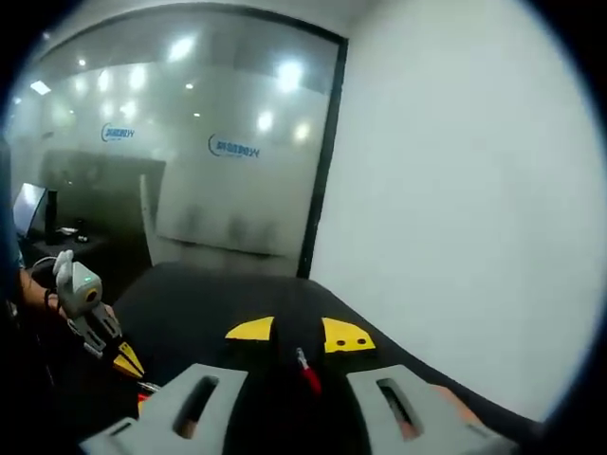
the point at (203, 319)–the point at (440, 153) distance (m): 0.698
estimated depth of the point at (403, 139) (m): 0.514
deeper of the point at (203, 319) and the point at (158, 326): point at (203, 319)
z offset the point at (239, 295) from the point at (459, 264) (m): 0.255
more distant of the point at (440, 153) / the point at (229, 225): point at (229, 225)
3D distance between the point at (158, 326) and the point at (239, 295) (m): 0.296
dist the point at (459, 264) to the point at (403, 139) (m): 0.398
